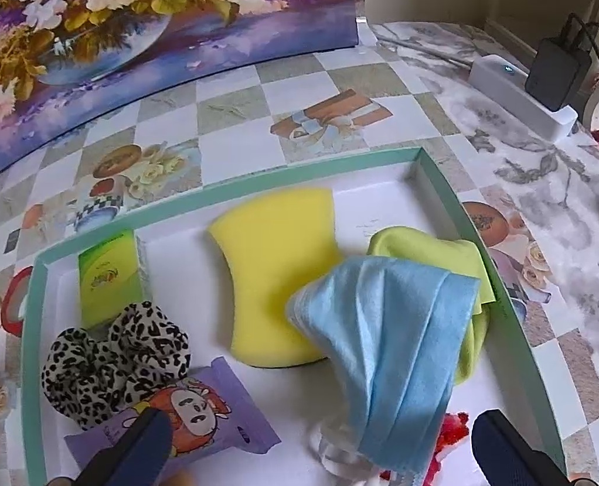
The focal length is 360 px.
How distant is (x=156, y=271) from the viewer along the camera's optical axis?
9.08 inches

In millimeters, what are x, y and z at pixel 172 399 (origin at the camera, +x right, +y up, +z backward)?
(-63, -73, -154)

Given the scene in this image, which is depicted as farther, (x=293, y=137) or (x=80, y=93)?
(x=80, y=93)

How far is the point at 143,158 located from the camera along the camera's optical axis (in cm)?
30.2

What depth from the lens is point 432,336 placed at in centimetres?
10.8

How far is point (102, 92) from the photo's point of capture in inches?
13.65

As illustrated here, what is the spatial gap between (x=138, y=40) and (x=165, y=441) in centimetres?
39.2

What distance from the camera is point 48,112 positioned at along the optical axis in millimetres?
337

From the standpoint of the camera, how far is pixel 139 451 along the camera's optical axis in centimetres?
7.6

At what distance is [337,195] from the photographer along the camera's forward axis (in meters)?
0.250

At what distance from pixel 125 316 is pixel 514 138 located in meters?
0.337

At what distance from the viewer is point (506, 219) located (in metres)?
0.231

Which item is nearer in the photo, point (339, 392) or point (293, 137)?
point (339, 392)

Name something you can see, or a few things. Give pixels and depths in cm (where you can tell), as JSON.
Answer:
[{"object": "blue face mask", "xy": [395, 338], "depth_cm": 11.9}, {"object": "yellow-green cloth", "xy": [430, 250], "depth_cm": 15.3}, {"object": "flower painting", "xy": [125, 10]}, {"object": "leopard scrunchie", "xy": [108, 361], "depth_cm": 17.8}, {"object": "green tissue pack", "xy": [108, 273], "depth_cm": 20.6}, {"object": "yellow sponge", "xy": [278, 267], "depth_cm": 18.8}]

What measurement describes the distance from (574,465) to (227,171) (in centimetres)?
31.8

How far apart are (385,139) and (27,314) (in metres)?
0.301

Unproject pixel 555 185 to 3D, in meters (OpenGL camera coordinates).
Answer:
(0.214, 0.058, -0.247)

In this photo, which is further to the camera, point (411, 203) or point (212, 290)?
point (411, 203)
